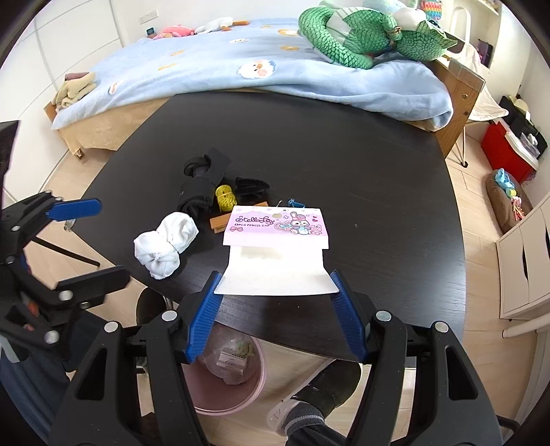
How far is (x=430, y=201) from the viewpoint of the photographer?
0.220m

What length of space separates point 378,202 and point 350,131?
13.8 cm

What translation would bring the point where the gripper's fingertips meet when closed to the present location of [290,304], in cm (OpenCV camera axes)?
(1.2, 3.4, 4.4)

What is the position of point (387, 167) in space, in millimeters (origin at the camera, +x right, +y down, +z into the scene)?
(154, -75, 251)

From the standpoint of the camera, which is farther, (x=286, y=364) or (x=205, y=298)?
(x=286, y=364)

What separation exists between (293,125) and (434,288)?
0.292 meters

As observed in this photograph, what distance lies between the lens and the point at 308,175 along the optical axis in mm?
247

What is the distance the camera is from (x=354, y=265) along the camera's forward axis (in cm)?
18.8

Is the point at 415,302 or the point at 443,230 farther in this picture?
the point at 443,230

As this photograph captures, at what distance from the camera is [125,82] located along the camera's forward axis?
0.441 meters

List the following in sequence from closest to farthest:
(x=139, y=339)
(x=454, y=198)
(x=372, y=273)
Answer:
(x=139, y=339) < (x=372, y=273) < (x=454, y=198)

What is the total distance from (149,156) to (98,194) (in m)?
0.111

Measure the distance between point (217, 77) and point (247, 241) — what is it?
43.1cm

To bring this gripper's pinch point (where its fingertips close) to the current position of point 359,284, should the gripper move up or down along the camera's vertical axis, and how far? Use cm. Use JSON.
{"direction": "down", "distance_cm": 2.1}

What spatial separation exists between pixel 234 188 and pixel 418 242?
0.719 ft

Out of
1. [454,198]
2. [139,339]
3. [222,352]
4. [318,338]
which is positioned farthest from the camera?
[222,352]

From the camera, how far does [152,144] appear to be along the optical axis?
305 mm

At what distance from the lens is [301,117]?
317 millimetres

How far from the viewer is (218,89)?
0.388 meters

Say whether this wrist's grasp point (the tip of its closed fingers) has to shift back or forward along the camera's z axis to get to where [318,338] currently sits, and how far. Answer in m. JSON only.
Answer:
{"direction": "forward", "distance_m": 0.027}

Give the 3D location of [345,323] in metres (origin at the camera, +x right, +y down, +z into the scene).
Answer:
(0.033, 0.047, 0.087)

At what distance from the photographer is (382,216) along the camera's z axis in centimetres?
21.3

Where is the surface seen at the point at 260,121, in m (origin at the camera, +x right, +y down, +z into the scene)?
(-0.023, -0.164, 0.314)

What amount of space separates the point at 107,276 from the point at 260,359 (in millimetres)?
279

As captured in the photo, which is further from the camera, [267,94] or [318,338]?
[267,94]

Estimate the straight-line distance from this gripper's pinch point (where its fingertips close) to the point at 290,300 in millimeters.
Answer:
57

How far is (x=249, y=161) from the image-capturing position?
0.867ft
